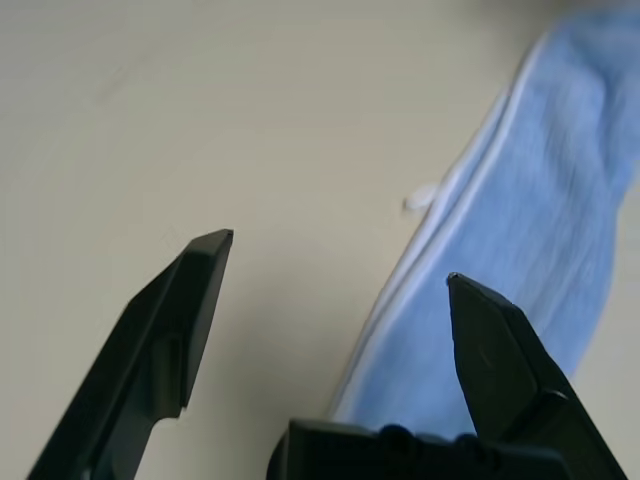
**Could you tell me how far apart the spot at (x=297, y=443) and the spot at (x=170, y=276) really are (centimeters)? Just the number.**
5.1

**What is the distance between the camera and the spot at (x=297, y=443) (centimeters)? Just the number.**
6.1

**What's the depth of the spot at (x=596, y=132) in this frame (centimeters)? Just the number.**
27.8

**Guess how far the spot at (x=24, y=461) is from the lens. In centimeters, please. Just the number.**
22.6

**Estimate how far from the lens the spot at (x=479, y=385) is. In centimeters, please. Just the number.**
10.2

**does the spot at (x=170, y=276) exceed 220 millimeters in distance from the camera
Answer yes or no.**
no

